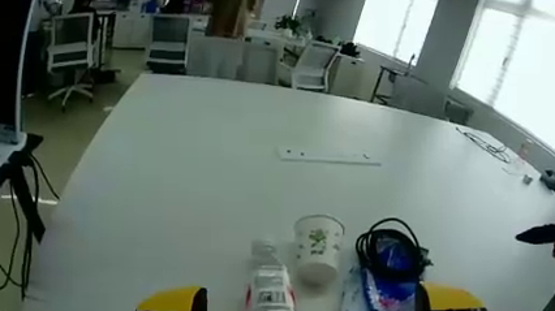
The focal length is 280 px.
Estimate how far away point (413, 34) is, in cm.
330.5
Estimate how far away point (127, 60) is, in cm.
367.8
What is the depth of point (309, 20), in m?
5.83
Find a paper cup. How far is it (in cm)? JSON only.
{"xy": [319, 233], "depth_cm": 36.2}
